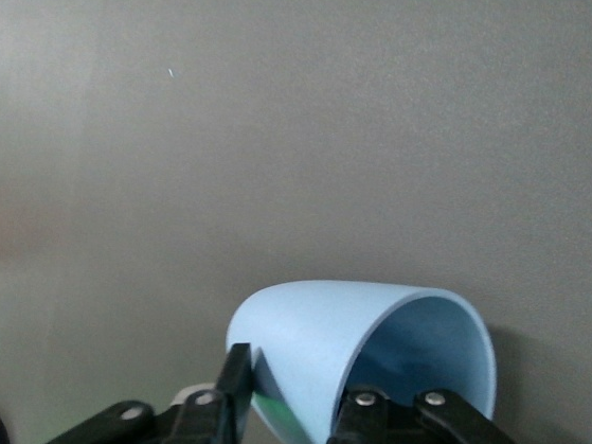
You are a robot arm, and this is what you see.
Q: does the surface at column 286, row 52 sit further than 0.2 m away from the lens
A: yes
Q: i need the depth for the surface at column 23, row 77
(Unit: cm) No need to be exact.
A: 53
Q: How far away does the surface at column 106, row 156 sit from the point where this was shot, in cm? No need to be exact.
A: 39
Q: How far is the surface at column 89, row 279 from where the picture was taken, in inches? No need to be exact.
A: 16
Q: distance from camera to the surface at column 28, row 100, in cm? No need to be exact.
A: 52
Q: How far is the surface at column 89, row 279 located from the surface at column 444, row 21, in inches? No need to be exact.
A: 15
